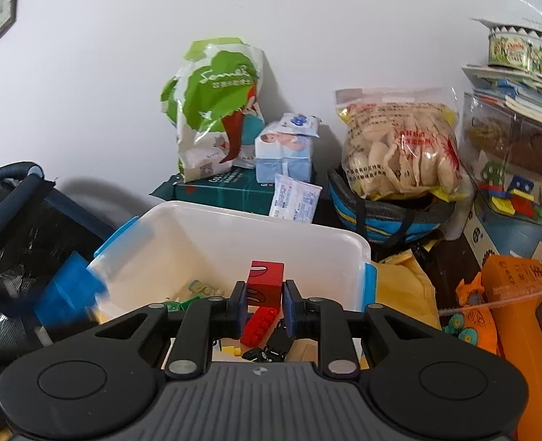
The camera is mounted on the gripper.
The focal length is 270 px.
more distant: the yellow cloth near (402,291) or the green snack bag near (216,106) - the green snack bag
nearer the camera, the tissue pack near (286,149) or the surface at (313,329) - the surface at (313,329)
depth of the red brick near (258,324) - 32.4 centimetres
depth excess of the surface at (110,160) over the white container near (231,227) - 46.6 centimetres
depth reading for the orange toy near (481,327) - 25.0 centimetres
distance camera to the surface at (185,320) - 7.8 centimetres
depth reading for the surface at (57,257) - 63.4 centimetres
camera depth of the surface at (58,132) - 78.0 centimetres
